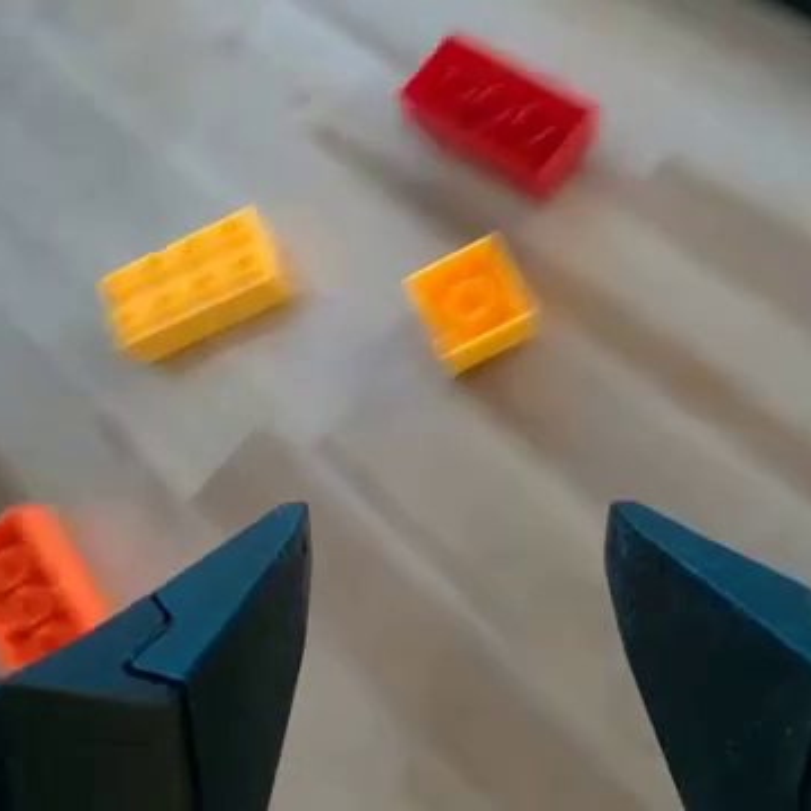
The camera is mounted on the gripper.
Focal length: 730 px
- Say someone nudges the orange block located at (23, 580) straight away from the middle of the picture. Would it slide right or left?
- Left.
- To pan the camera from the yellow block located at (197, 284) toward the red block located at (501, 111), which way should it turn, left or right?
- Right.
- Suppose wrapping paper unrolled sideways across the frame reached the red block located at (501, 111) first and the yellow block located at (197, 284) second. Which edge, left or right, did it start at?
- Right.
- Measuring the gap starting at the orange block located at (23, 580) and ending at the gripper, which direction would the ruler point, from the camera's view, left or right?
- Right.
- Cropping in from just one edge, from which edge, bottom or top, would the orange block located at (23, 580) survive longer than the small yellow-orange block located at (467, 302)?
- Top.
